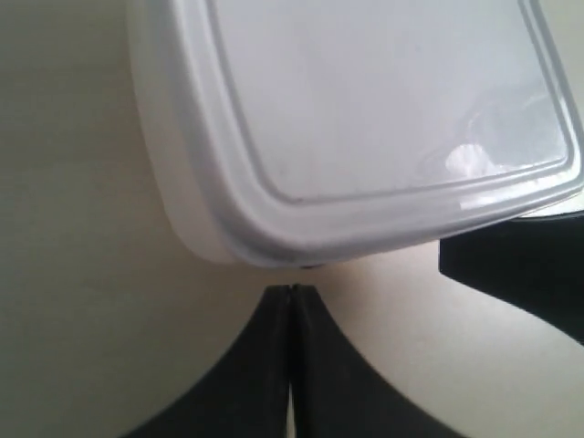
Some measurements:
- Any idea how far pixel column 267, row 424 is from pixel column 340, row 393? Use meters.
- 0.015 meters
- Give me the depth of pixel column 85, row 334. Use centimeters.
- 14.5 centimeters
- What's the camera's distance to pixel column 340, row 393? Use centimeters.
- 7.0 centimeters
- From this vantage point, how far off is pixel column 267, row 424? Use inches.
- 2.4 inches
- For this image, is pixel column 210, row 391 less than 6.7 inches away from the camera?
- yes
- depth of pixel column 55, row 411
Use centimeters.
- 13.6 centimeters
